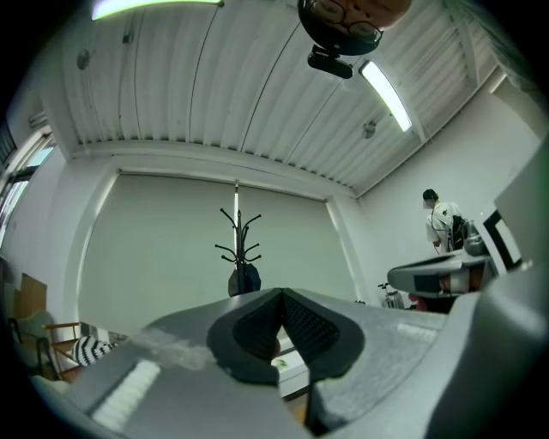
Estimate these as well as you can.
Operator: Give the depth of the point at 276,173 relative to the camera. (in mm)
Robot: 1813 millimetres.
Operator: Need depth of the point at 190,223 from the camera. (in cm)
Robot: 120.0 centimetres.
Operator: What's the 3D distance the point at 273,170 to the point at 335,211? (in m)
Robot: 1.320 metres.
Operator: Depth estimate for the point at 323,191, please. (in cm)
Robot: 225.9 centimetres.
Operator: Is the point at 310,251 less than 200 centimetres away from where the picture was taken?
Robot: Yes.
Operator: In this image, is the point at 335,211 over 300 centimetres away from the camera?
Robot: No.
